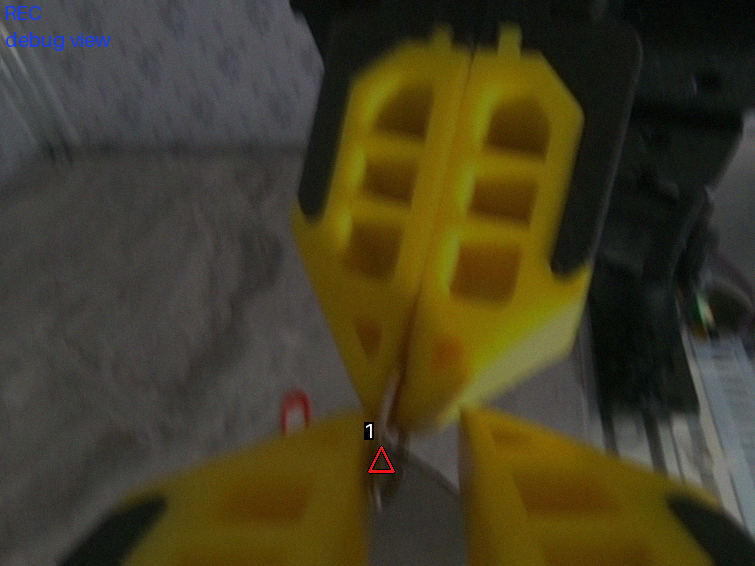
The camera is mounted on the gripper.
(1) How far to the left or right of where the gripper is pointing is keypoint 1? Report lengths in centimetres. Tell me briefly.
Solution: Compared with the fingertips, keypoint 1 sits off to the side by 0.5 centimetres left.
